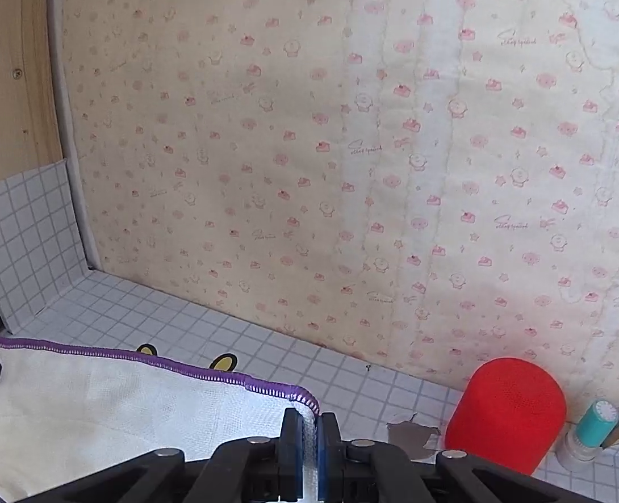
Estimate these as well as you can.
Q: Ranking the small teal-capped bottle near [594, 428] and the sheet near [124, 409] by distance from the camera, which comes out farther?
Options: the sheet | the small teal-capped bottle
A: the small teal-capped bottle
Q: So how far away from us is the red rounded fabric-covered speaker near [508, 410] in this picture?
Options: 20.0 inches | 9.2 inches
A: 9.2 inches
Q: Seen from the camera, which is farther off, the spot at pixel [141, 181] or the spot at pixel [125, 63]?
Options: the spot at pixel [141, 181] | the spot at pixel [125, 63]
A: the spot at pixel [141, 181]
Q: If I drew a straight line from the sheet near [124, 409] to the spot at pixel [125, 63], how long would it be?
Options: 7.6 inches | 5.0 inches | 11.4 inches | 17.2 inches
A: 11.4 inches
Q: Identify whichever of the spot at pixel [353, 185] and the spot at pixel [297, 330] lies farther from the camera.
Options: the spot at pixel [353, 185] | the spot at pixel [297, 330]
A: the spot at pixel [297, 330]
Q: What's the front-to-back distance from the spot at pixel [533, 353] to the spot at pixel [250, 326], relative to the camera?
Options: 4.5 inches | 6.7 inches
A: 4.5 inches
